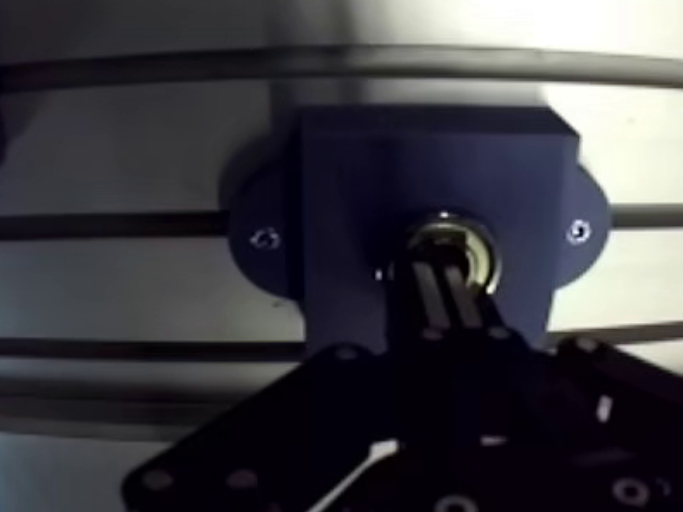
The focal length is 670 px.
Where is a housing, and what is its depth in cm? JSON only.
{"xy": [350, 204], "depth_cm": 17.4}
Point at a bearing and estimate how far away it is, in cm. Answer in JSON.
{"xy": [474, 239], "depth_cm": 17.5}
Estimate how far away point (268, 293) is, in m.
0.203
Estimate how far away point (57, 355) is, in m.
0.231
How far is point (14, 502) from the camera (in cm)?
25.1
